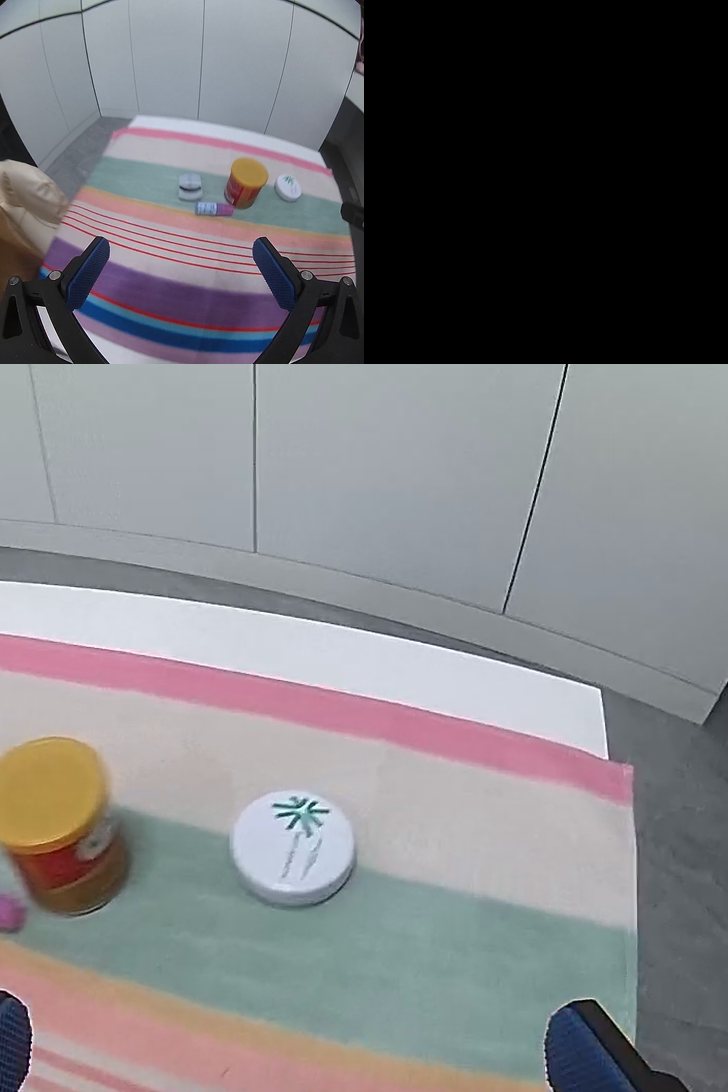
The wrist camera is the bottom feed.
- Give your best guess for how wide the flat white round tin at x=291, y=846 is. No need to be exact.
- 6 cm
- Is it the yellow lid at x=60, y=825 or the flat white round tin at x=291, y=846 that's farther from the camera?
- The flat white round tin
